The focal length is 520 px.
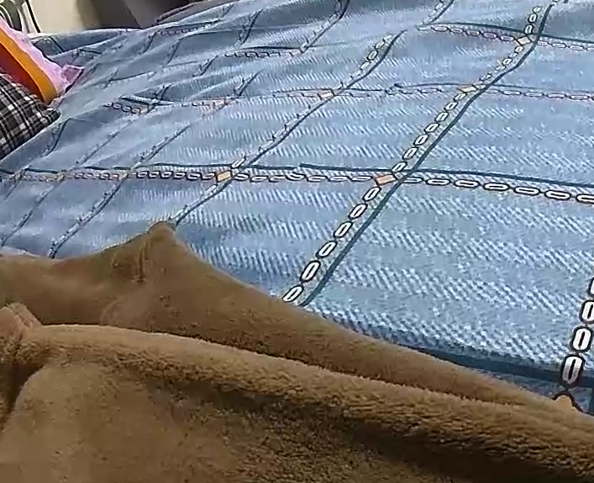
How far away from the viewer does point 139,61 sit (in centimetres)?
80.9

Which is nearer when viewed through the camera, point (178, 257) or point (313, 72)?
point (178, 257)

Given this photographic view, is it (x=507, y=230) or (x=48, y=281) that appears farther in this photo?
(x=48, y=281)

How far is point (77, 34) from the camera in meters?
1.025

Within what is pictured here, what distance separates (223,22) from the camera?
0.775 meters

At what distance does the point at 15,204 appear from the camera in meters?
0.552

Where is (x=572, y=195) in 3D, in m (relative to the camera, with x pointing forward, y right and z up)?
(0.238, 0.138, 0.029)

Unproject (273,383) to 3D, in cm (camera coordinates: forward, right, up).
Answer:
(13.6, -0.7, -3.7)

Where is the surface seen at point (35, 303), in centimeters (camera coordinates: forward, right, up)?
(28.6, -16.1, -2.6)

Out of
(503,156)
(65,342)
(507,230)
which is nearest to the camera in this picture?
(65,342)

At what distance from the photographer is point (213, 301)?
21.4cm

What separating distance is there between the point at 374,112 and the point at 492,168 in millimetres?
133

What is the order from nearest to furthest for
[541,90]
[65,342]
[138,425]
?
1. [138,425]
2. [65,342]
3. [541,90]

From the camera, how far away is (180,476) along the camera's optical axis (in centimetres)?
13.4

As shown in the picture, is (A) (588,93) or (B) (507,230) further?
(A) (588,93)

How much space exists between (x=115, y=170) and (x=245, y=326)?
1.143 ft

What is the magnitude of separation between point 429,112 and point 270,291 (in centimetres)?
18.8

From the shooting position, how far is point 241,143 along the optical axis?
42.0cm

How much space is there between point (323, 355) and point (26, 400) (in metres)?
0.128

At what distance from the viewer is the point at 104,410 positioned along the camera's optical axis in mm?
161

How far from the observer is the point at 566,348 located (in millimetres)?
169

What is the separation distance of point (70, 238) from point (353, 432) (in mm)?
365

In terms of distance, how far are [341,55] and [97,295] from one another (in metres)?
0.362
